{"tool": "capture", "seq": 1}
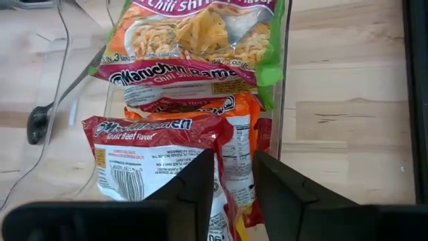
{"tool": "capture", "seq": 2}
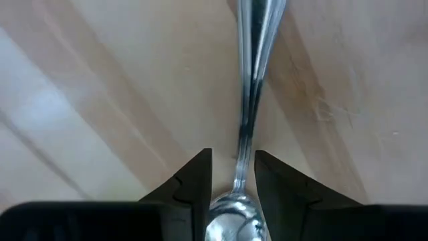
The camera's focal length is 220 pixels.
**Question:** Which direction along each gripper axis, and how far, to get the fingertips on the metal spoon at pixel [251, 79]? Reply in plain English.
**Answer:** The move that takes the tool tip to the metal spoon at pixel [251, 79], in its own frame, is 0.5 cm right, 3.9 cm up and 0.0 cm back.

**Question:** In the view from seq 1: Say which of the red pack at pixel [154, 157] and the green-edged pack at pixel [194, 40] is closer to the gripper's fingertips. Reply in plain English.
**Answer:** For the red pack at pixel [154, 157] versus the green-edged pack at pixel [194, 40], the item nearer the tool tip is the red pack.

